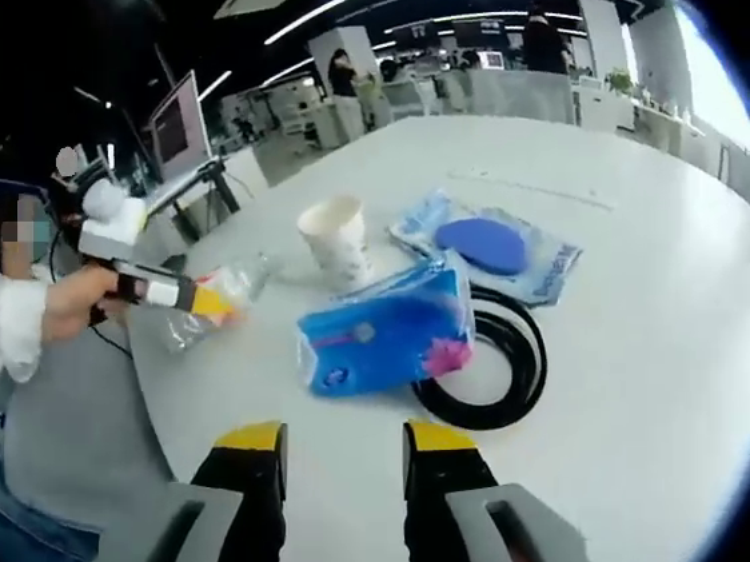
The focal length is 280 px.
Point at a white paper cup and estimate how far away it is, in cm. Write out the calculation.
Location: (335, 240)
Opposite edges: (313, 253), (366, 236)
Apparent size = √((366 - 313)² + (253 - 236)²) = 56 px
Physical size ≈ 5.4 cm
Depth = focal length · physical size / apparent size = 280 · 5.4 / 56 = 27.0 cm
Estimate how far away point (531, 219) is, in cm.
29.3
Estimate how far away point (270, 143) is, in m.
4.22
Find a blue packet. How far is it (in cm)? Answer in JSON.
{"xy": [383, 335], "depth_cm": 21.4}
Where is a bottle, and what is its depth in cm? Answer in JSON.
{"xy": [248, 279], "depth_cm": 30.9}
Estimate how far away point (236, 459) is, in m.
0.07
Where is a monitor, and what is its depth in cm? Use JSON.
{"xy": [179, 119], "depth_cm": 53.9}
